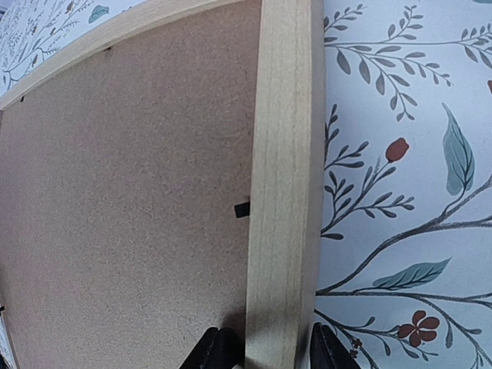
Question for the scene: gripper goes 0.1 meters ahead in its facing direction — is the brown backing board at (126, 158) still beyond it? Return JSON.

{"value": false}

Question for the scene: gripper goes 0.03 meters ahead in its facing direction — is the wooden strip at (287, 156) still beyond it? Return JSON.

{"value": false}

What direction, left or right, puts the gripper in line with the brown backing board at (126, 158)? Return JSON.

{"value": "left"}

